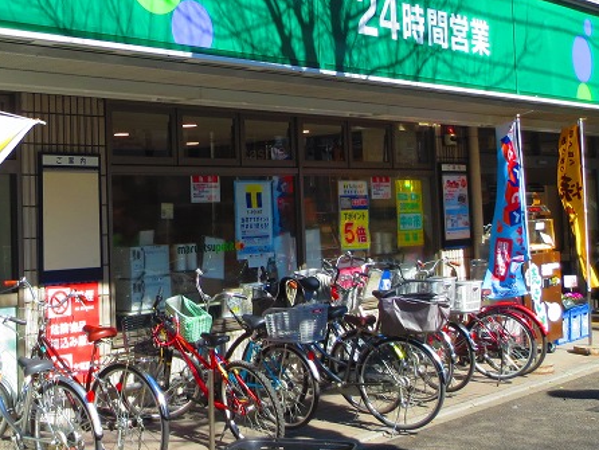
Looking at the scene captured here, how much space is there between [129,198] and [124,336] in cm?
190

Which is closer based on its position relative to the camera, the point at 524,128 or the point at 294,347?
the point at 294,347

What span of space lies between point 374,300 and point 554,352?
2.33m

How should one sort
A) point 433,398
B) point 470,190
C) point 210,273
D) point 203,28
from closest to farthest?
point 203,28 < point 433,398 < point 210,273 < point 470,190

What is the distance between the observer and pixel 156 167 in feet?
30.2

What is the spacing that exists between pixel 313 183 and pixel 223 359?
380 cm

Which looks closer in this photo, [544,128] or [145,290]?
[145,290]

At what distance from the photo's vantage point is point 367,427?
8.22 m

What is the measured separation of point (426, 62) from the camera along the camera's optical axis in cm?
971

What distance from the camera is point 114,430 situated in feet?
23.9

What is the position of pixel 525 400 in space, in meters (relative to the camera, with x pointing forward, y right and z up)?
(9.45, 2.12, -1.66)

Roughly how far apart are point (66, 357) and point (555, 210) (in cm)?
1125

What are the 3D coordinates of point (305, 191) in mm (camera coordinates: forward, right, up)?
(11157, 55, 413)

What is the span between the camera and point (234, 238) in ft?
33.4

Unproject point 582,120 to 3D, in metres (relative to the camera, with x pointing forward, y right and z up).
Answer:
(12.77, 3.68, 1.42)

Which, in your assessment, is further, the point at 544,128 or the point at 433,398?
the point at 544,128

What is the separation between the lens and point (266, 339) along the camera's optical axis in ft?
26.5

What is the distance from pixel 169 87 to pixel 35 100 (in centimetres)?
122

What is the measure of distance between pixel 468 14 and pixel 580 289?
7.04 metres

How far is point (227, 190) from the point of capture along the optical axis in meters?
10.1

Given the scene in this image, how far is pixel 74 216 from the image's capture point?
8224mm

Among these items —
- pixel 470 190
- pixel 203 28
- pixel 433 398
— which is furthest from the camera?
pixel 470 190

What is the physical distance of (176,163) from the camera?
9414 mm
